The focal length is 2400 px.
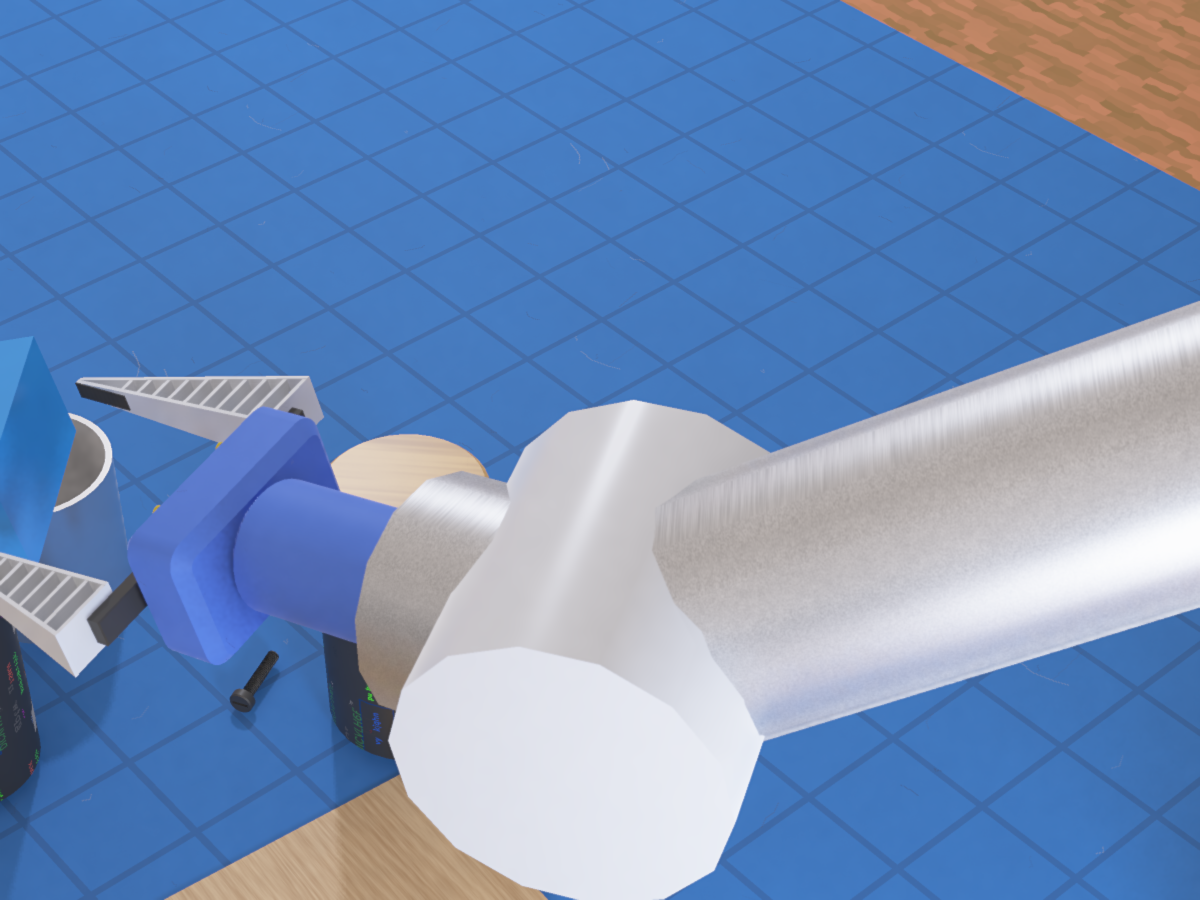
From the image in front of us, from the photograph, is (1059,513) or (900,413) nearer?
(1059,513)

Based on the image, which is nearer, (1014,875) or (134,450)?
(1014,875)

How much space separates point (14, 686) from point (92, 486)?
112 mm

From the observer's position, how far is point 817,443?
0.702m

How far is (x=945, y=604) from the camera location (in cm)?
66.4

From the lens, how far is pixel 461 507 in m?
0.744

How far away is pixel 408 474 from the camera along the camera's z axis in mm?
1028

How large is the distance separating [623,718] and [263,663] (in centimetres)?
47.5

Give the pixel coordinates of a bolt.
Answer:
(246, 694)

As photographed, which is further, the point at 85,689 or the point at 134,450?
the point at 134,450

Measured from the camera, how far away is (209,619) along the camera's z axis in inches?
31.23

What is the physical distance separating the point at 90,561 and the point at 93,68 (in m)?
0.517

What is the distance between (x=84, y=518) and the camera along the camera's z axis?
1.107 metres

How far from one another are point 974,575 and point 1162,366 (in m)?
0.076

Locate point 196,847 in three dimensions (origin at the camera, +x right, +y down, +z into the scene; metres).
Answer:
(-0.176, 0.173, 1.045)

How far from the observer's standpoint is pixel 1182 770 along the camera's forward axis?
1080 millimetres

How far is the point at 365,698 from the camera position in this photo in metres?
1.054

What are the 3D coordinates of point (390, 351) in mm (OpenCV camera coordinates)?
(-115, -54, 1313)
